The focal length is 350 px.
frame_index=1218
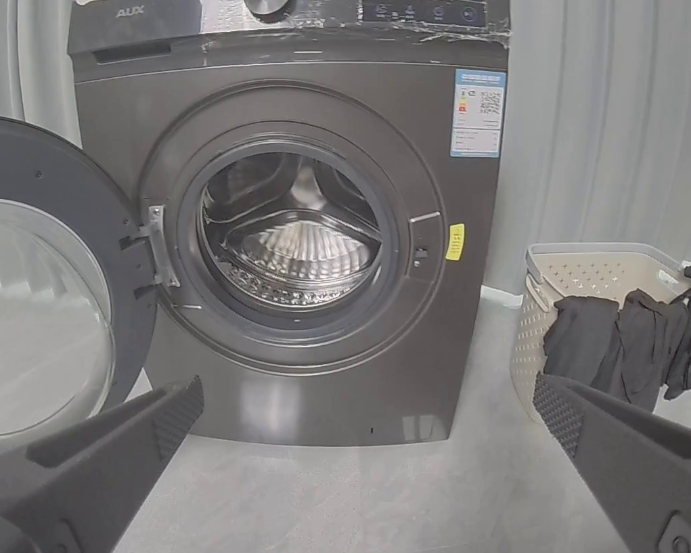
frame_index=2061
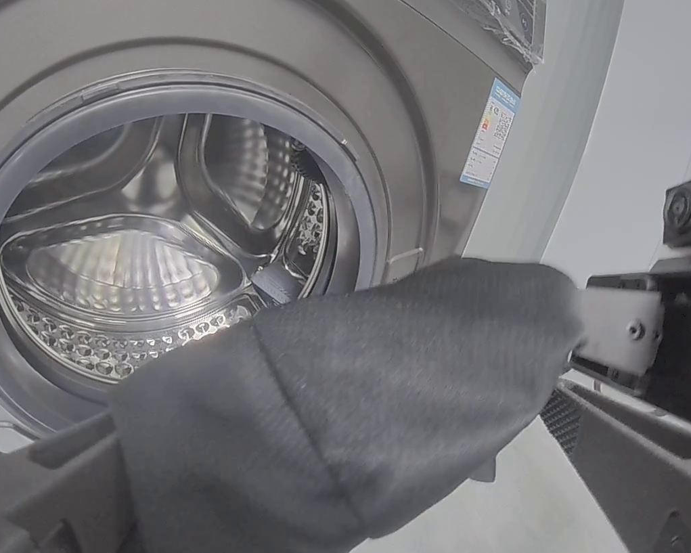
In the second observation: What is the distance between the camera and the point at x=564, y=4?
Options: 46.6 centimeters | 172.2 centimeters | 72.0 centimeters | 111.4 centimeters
111.4 centimeters
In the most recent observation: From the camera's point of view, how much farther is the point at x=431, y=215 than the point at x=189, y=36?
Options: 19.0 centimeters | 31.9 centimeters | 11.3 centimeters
19.0 centimeters
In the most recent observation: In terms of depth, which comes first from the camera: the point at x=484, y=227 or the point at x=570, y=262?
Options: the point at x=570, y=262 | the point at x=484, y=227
the point at x=484, y=227
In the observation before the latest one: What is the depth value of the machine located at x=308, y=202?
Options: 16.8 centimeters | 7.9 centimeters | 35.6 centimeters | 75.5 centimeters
75.5 centimeters
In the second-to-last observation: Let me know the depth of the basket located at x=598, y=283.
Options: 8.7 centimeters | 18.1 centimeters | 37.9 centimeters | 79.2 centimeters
79.2 centimeters
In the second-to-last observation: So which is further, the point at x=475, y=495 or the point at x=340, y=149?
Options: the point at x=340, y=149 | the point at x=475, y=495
the point at x=475, y=495
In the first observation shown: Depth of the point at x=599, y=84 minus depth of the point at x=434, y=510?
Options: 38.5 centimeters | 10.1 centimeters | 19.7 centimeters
19.7 centimeters
